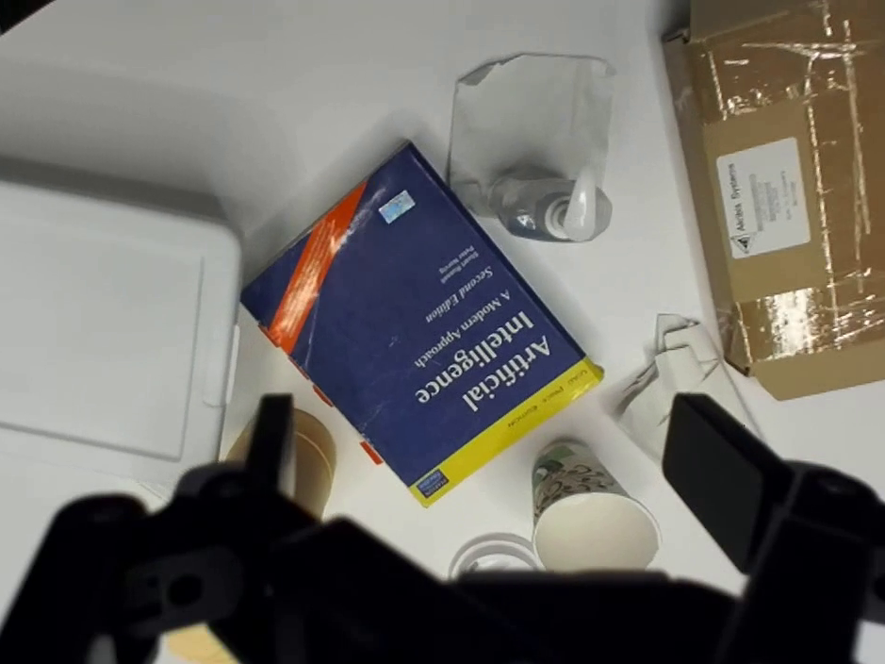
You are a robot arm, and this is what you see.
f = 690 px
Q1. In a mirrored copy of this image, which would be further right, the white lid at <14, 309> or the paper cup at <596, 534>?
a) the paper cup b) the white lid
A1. b

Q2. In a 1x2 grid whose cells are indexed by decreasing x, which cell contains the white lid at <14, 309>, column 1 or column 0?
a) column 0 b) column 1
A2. b

